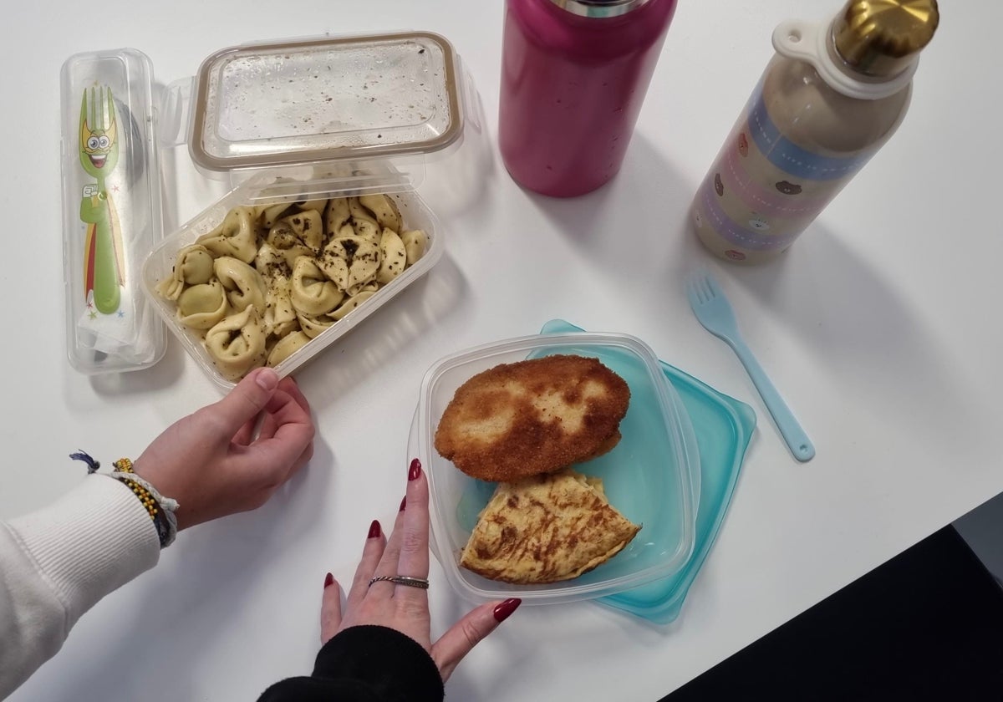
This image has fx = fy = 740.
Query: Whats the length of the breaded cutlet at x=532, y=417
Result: 11.2 centimeters
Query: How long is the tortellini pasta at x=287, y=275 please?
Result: 15.9 centimeters
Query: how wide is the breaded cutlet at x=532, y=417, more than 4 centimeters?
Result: Yes
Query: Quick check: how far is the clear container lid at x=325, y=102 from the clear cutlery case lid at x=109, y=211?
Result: 15.6 centimeters
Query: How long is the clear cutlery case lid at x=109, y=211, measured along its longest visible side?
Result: 20.4 centimeters
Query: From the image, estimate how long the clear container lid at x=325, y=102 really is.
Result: 16.2 centimeters
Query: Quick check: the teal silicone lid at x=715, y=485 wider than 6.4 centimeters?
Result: Yes
